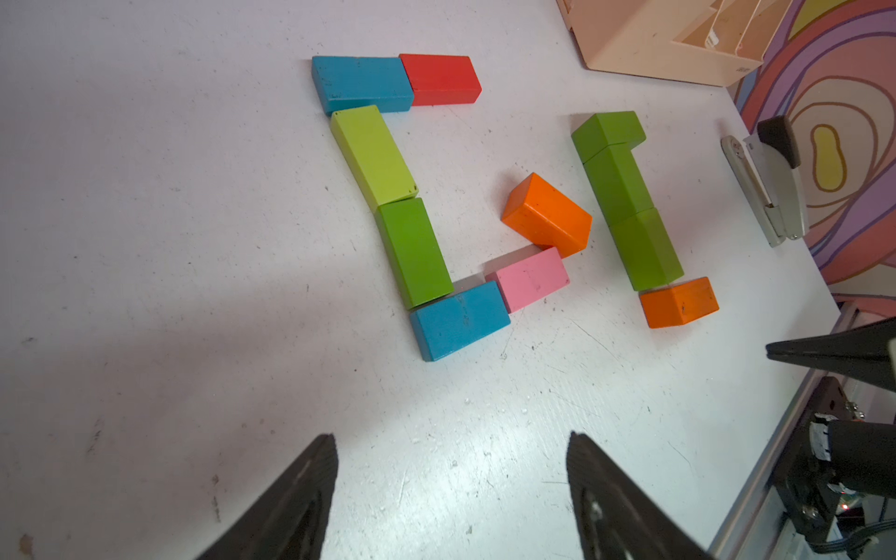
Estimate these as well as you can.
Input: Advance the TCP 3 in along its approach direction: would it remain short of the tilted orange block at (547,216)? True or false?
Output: true
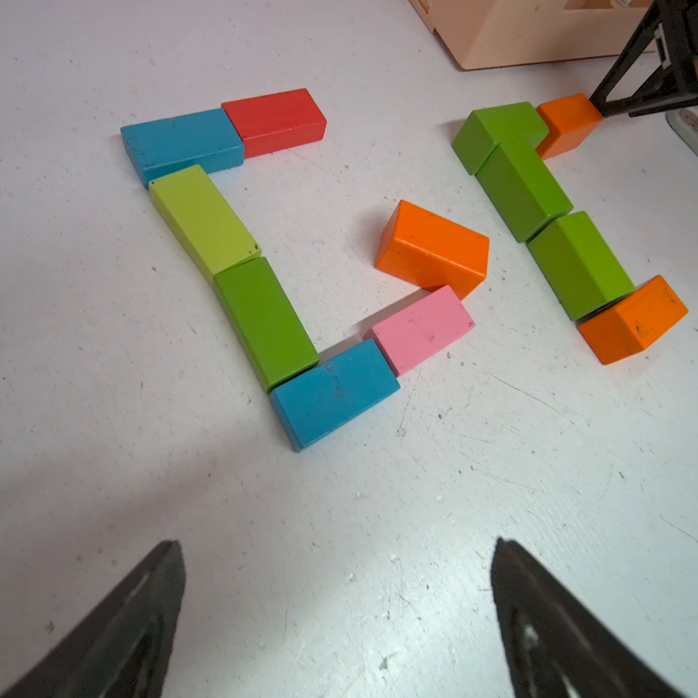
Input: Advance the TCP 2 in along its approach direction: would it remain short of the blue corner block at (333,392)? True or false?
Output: true
